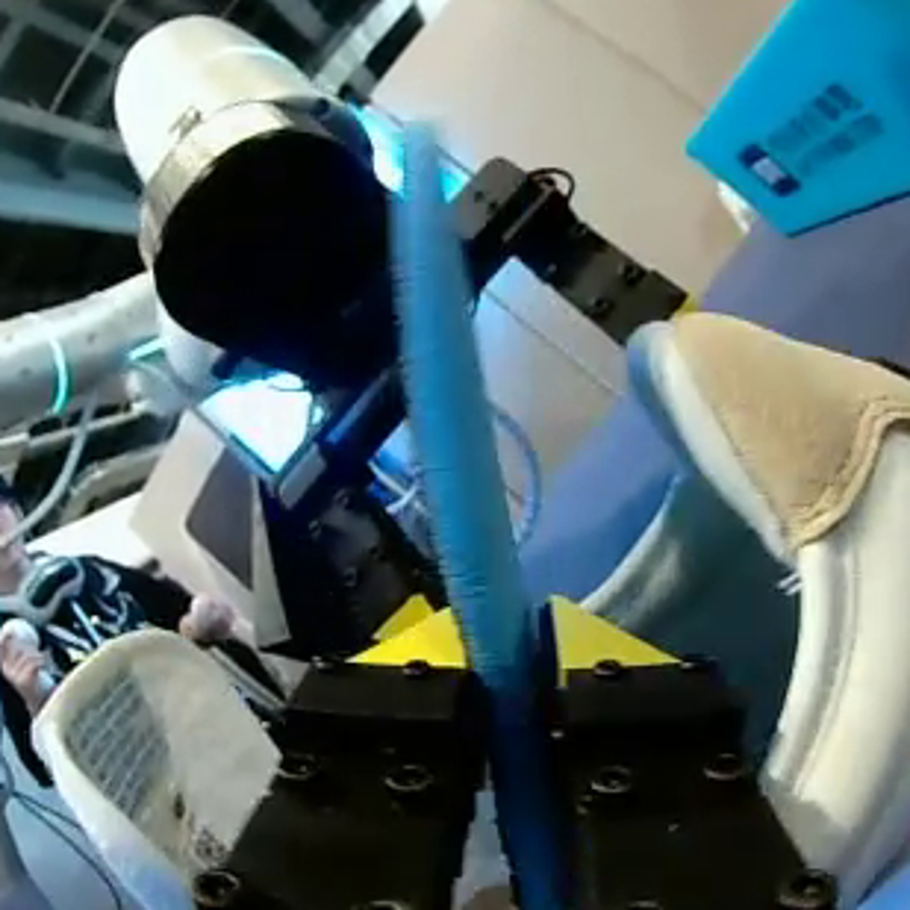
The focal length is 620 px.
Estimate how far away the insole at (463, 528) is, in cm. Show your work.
Actual span ~ 1.2 cm
Edge pixels: (436, 535), (508, 519)
Span in the image = sqrt((508 - 436)**2 + (535 - 519)**2) = 74 px
Distance from the camera = focal length * actual span / span in the image = 620 * 1.2 / 74 = 10.1 cm
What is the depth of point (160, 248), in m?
0.137
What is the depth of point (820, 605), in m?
0.081
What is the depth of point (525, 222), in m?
0.173
